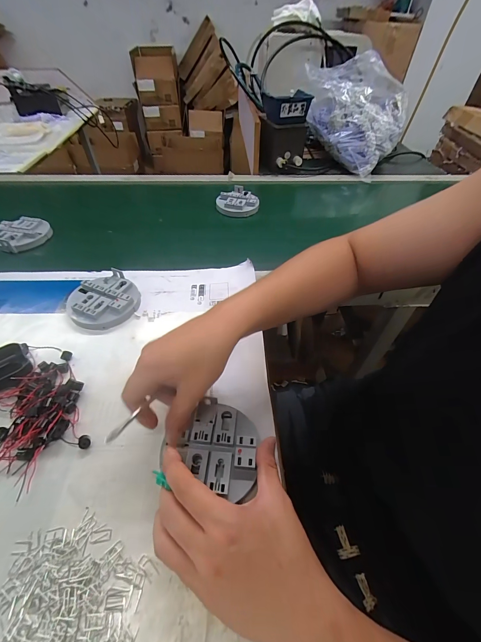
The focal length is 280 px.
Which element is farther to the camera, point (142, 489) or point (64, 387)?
point (64, 387)

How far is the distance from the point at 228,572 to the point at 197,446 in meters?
0.11

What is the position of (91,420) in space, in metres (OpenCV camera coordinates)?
(-0.170, 0.114, 0.318)

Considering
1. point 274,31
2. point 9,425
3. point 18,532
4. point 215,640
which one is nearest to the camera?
point 215,640

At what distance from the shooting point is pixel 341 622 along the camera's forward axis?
0.19 metres

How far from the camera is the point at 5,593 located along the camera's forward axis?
0.739 feet

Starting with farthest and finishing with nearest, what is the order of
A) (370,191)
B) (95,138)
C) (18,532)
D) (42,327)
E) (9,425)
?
(95,138) → (370,191) → (42,327) → (9,425) → (18,532)

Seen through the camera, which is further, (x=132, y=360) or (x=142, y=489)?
(x=132, y=360)

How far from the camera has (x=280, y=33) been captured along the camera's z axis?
0.94 metres

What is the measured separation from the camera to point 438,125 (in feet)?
6.74

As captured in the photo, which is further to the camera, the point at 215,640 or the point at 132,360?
the point at 132,360

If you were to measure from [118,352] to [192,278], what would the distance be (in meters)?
0.18

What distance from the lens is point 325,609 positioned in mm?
191

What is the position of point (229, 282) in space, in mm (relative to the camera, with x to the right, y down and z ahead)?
(-20, -66, 481)

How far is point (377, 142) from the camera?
2.568ft

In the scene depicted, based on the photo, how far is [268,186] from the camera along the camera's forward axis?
31.00 inches

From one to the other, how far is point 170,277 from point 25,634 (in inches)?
16.46

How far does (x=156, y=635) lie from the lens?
21.4cm

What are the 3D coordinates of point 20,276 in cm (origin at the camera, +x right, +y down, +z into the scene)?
(-37.8, -7.7, 47.8)

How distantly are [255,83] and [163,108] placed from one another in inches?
50.50

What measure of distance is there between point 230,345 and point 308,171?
72.8 centimetres

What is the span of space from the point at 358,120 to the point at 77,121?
42.29 inches

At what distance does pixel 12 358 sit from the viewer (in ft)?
1.17
